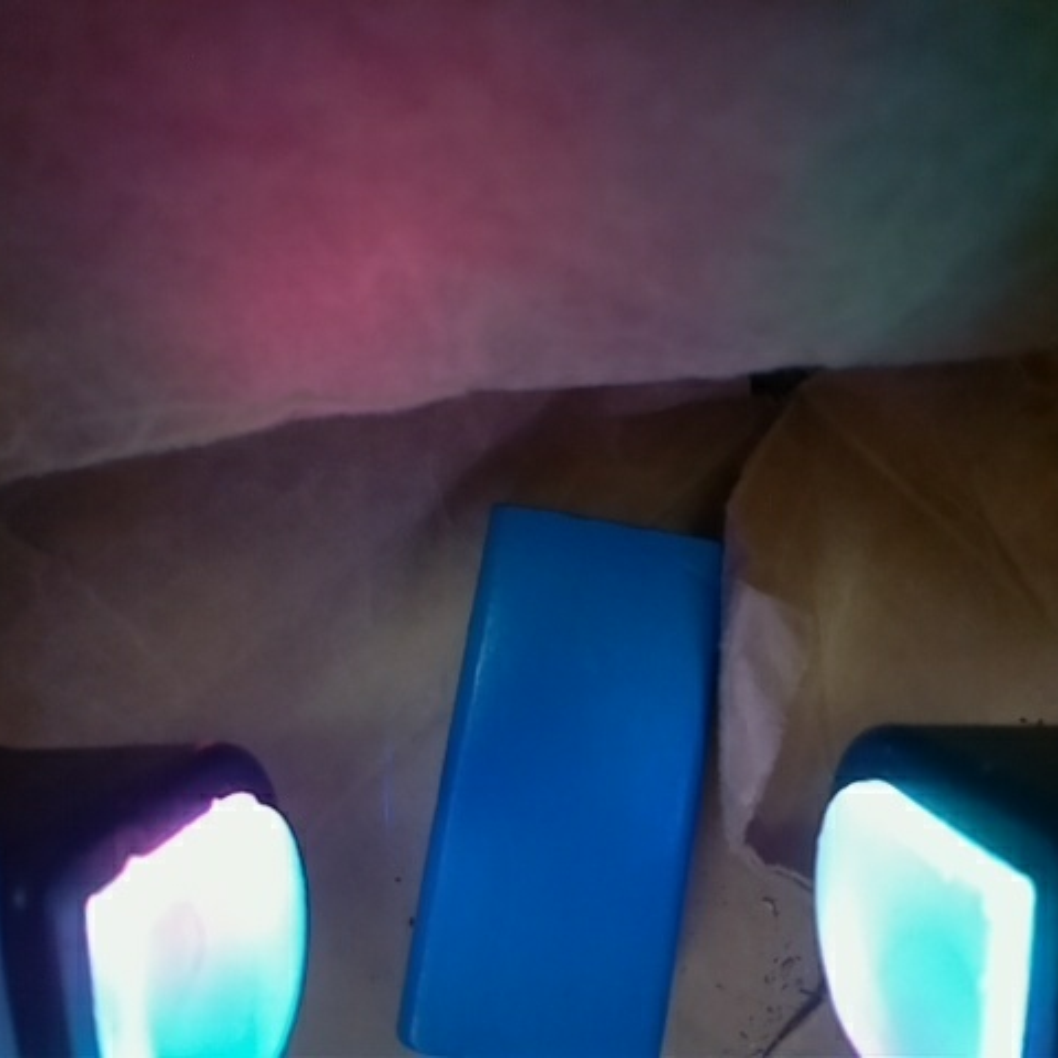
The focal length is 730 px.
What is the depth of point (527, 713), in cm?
8.2
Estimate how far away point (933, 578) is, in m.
0.095
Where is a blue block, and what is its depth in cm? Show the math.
Position in the image: (574, 761)
Edge pixels: (443, 775), (695, 818)
Apparent size = sqrt((695 - 443)^2 + (818 - 775)^2) = 256 px
Actual size: about 2.9 cm
Distance from the camera = focal length * actual size / apparent size = 730 * 2.9 / 256 = 8.3 cm
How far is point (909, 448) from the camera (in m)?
0.095
